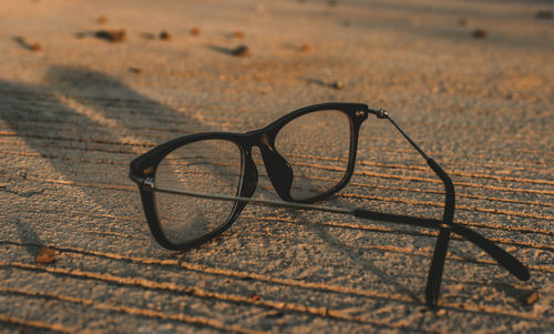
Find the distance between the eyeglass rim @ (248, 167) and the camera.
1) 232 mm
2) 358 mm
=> 1
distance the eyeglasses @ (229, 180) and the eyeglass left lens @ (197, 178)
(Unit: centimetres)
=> 1.3 cm
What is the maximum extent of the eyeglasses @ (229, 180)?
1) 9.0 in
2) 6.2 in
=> 2
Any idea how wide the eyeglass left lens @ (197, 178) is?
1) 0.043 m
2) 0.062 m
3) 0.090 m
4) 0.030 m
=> 1
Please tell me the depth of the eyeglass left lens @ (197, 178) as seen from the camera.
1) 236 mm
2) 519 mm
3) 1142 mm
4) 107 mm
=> 1
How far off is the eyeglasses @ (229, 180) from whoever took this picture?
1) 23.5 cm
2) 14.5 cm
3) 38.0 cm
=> 1
